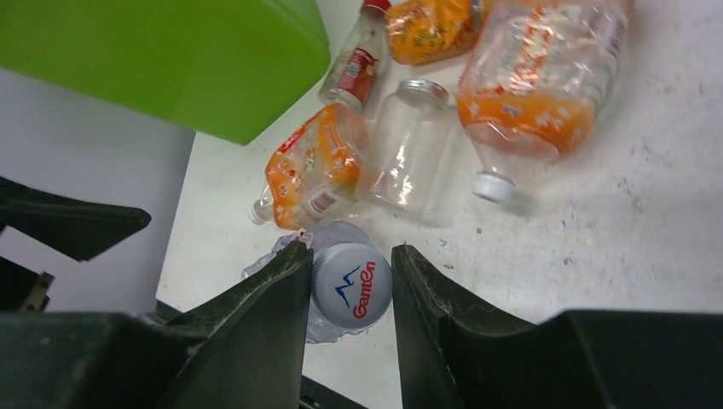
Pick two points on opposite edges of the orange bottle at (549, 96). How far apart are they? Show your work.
Real size: about 10.7 cm
Opposite edges: (469, 62), (595, 116)
Apparent size = sqrt((595 - 469)^2 + (116 - 62)^2) = 137 px
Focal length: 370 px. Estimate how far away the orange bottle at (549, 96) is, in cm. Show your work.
Distance = focal length * real size / apparent size = 370 * 10.7 / 137 = 28.9 cm
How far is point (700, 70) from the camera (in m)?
0.269
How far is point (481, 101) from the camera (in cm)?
29.9
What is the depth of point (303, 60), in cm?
51.1
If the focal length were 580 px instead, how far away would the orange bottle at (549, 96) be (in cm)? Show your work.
Distance = focal length * real size / apparent size = 580 * 10.7 / 137 = 45.3 cm
